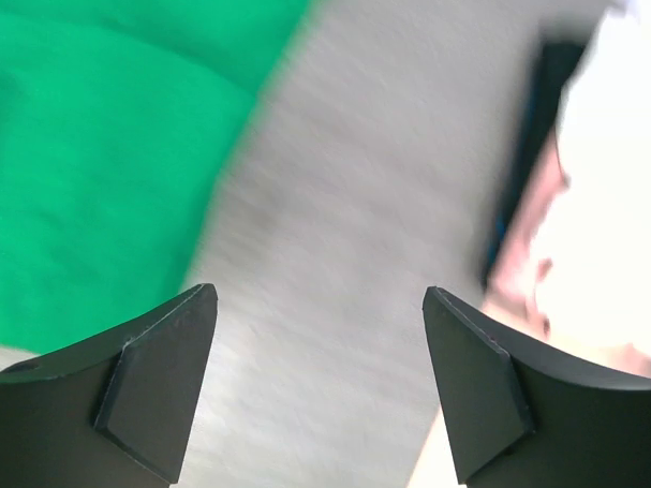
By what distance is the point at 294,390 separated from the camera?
1.071 feet

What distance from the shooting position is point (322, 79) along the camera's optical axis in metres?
0.336

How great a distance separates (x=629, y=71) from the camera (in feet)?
1.018

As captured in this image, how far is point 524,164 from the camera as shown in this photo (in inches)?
14.08

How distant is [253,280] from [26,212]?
0.155 metres

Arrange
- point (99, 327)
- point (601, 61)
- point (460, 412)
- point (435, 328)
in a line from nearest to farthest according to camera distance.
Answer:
1. point (460, 412)
2. point (435, 328)
3. point (99, 327)
4. point (601, 61)

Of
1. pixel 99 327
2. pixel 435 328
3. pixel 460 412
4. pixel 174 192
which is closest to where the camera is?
pixel 460 412

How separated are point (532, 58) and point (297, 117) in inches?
9.18

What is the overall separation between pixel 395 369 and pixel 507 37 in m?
0.315

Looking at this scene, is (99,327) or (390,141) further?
(390,141)

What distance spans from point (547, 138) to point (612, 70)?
0.063 metres

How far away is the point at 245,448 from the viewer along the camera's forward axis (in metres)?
0.316

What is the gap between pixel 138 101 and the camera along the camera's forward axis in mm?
290

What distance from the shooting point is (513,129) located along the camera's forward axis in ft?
1.246

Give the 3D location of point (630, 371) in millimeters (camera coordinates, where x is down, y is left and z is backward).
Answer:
(117, -278, -379)

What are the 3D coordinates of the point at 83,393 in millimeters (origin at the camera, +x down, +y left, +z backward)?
(25, 41, -71)

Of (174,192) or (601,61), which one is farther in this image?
(601,61)

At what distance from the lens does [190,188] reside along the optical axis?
295mm

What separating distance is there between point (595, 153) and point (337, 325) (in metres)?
0.235

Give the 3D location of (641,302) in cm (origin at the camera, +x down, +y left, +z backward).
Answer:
(4.4, -23.6, -31.0)

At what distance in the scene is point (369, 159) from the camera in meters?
0.345

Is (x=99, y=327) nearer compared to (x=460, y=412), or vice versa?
(x=460, y=412)

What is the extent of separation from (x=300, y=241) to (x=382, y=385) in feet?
0.447
